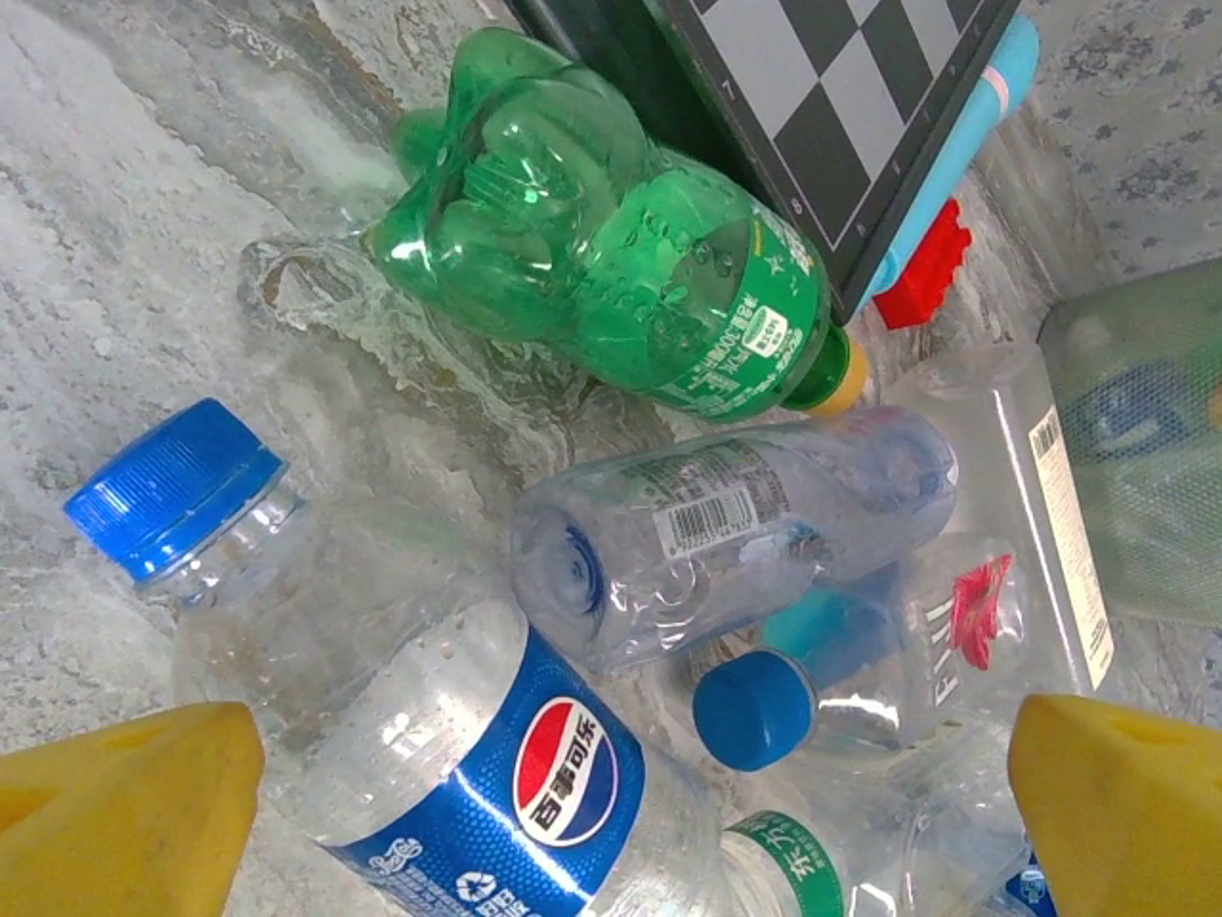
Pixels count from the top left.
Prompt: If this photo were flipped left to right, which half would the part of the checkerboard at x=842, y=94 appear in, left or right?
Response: Left

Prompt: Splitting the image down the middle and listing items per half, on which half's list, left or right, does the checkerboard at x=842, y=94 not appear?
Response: Left

